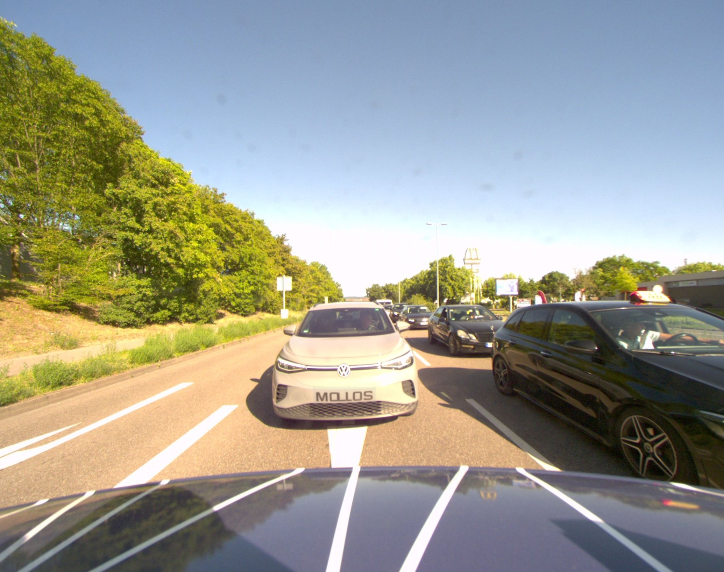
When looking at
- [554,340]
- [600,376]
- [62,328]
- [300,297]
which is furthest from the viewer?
[300,297]

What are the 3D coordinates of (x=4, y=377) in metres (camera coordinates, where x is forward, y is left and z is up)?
(6.21, 7.26, -1.85)

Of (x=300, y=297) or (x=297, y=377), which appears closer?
(x=297, y=377)

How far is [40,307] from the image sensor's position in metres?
12.4

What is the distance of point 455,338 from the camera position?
29.9 feet

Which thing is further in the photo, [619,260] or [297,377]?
[619,260]

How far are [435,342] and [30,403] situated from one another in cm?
1032

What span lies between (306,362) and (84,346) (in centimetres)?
1166

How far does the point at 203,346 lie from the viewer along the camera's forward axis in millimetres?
10983

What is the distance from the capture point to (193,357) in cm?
1032

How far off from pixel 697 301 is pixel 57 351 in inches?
2334

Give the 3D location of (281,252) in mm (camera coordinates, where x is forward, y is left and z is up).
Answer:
(46387, 11778, 4806)

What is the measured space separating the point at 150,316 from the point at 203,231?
5278 millimetres

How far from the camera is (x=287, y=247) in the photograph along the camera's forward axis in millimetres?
44842

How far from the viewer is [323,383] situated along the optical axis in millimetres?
3457

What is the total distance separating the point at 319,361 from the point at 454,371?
4847 mm

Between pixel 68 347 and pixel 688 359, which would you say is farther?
pixel 68 347

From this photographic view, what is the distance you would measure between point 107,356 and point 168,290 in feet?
26.7

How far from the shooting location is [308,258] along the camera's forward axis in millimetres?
79671

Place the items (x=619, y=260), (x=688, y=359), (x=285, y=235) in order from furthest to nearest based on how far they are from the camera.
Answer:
(x=619, y=260), (x=285, y=235), (x=688, y=359)

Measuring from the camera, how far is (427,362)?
29.1ft

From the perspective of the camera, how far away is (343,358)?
3970mm

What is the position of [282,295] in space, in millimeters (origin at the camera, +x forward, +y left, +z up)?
(40717, 10328, -1311)
